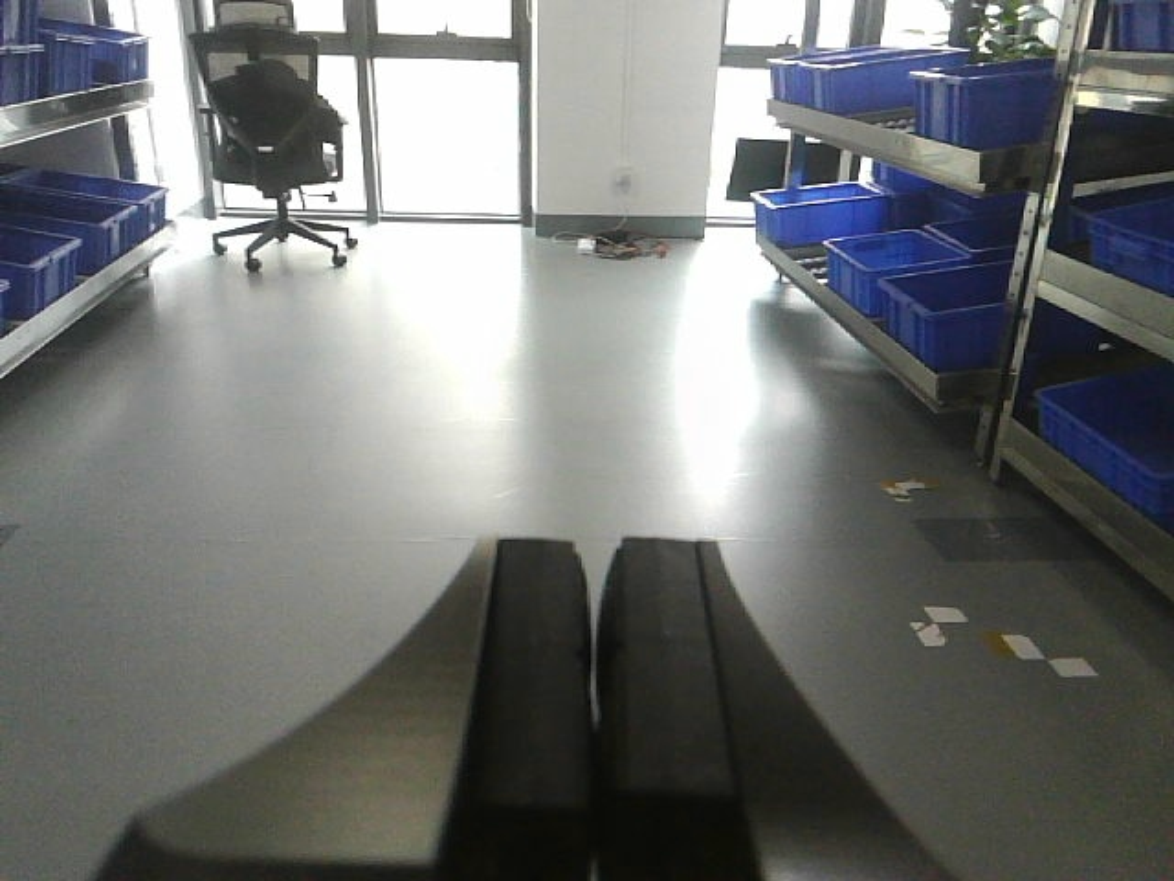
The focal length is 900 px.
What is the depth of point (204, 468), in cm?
221.1
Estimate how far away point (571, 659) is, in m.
0.09
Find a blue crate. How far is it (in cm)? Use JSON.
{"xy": [800, 215], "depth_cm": 357.0}
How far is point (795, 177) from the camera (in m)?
3.86
